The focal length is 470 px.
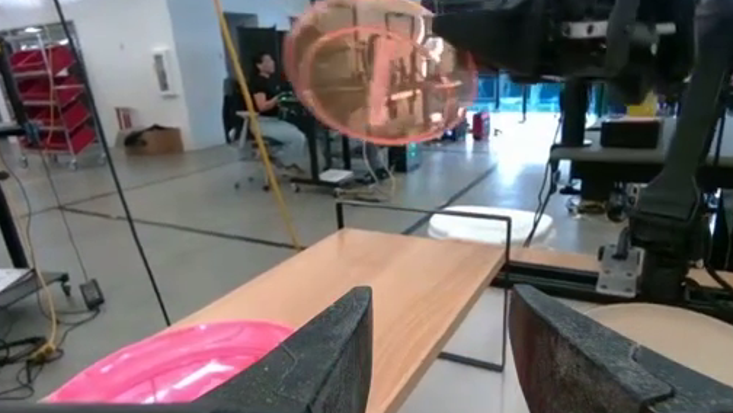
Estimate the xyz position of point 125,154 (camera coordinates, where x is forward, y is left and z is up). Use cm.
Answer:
(591.8, 289.1, 61.5)

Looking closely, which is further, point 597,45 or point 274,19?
point 274,19

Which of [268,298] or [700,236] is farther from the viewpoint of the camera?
[700,236]

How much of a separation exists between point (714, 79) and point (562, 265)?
1.070 ft

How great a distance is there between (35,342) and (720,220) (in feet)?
8.453

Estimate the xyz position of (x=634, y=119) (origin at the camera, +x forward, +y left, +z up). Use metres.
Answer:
(0.958, -0.564, 0.183)

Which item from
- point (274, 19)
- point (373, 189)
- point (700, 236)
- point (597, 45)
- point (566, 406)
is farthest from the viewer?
point (274, 19)

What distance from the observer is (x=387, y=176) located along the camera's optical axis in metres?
4.418

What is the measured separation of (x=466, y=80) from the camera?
34.9cm

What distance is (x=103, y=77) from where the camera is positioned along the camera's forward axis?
570.5cm

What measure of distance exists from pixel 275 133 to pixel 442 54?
13.722ft

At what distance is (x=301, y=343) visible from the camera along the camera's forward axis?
0.076 meters

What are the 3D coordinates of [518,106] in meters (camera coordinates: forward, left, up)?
(4.754, -1.552, 1.014)

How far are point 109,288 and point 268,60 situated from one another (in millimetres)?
2366

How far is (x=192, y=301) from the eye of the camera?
2463 mm

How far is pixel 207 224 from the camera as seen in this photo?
11.920 feet

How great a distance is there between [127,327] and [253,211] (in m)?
1.705

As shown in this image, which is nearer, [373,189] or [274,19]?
[373,189]

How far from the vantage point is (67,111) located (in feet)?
18.100

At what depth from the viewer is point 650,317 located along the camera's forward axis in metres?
0.569

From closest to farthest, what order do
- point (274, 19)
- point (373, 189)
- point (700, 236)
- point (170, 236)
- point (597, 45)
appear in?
point (597, 45), point (700, 236), point (170, 236), point (373, 189), point (274, 19)

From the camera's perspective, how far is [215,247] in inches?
124.54

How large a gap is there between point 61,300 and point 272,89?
233.4 centimetres
